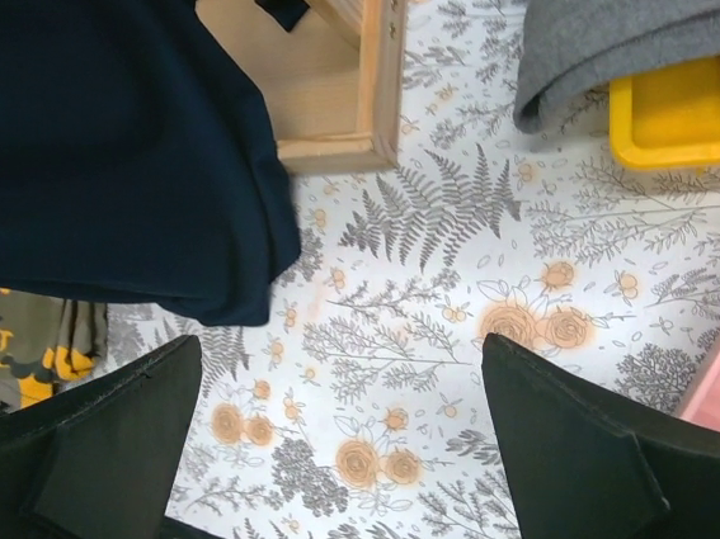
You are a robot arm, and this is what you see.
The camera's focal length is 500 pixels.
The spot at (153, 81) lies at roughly 13.4 inches from the camera.
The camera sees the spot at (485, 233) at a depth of 15.4 inches.
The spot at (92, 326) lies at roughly 22.7 inches from the camera.
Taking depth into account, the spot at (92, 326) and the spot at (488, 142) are 19.1 inches apart.
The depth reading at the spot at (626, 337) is 13.6 inches.
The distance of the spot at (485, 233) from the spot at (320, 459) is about 9.6 inches.
